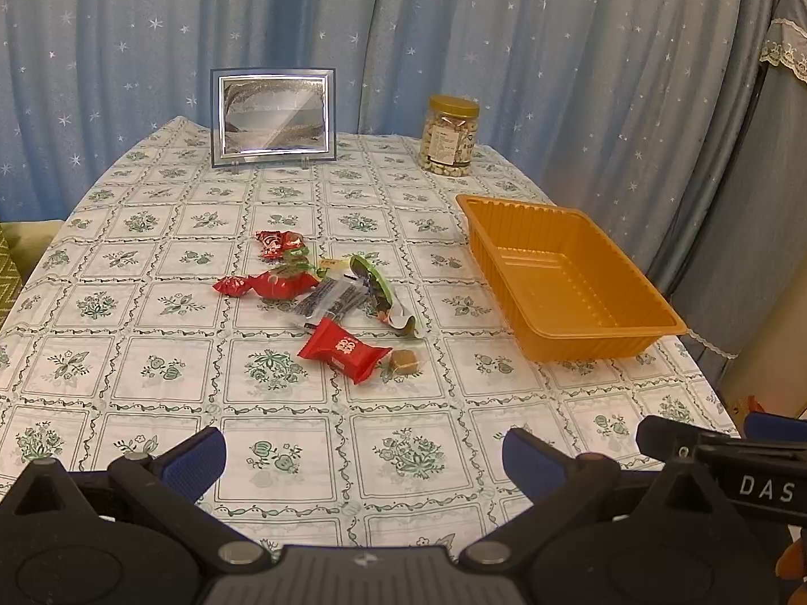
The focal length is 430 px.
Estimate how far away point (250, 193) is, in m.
0.587
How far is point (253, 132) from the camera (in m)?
0.639
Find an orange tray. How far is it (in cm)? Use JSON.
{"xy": [573, 298], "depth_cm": 49.3}
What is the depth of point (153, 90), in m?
0.776
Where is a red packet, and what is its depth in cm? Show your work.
Location: (330, 344)
Edges: (311, 336), (374, 367)
Apparent size = sqrt((374 - 311)^2 + (367 - 336)^2) = 70 px
Physical size: about 6.1 cm
Distance = focal length * physical size / apparent size = 430 * 6.1 / 70 = 37.5 cm
